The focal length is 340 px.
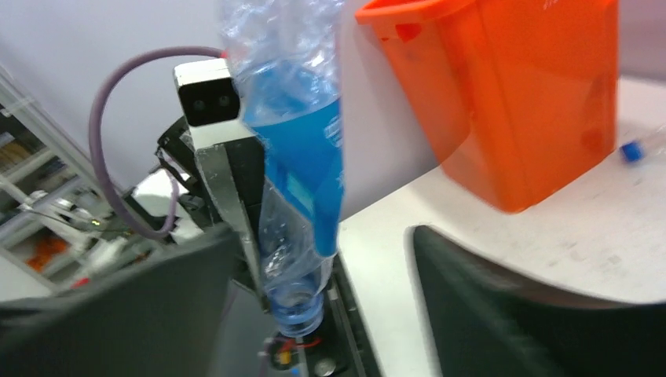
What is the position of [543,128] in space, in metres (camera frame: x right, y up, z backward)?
(0.316, 0.088, -0.502)

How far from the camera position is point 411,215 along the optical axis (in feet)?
2.314

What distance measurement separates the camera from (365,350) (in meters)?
0.520

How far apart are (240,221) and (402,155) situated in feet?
2.039

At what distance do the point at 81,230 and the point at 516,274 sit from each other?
1568 millimetres

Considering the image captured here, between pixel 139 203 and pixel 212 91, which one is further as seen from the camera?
pixel 139 203

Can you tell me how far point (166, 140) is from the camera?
31.9 centimetres

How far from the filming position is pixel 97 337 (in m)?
0.061

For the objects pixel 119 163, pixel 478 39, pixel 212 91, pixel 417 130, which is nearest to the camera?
pixel 212 91

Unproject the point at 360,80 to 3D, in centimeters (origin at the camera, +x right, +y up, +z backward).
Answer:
(6.2, 22.1, -70.0)

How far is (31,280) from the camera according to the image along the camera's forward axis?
2212 millimetres

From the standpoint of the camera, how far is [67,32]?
567mm

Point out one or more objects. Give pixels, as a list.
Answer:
- bottle [302,157]

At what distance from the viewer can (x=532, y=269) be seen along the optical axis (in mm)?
487

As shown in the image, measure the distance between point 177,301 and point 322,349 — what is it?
20.03 inches

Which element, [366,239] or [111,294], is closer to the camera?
[111,294]

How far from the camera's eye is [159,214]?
50.6cm

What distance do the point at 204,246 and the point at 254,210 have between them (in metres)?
0.120
